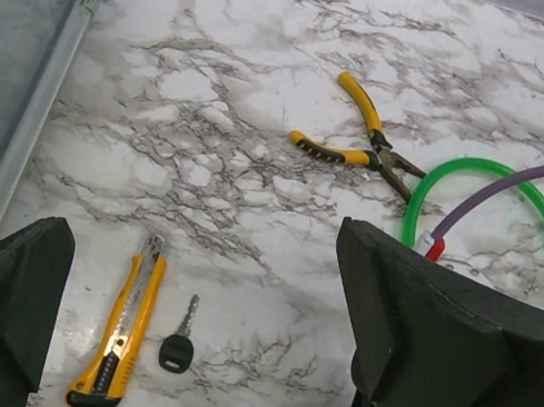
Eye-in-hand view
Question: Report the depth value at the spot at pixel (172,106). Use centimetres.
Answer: 48.6

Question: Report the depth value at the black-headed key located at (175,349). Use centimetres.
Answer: 40.3

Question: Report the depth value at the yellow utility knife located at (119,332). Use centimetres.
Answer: 38.6

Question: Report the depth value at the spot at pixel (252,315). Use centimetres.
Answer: 43.8

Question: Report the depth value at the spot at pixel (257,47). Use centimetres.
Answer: 54.3

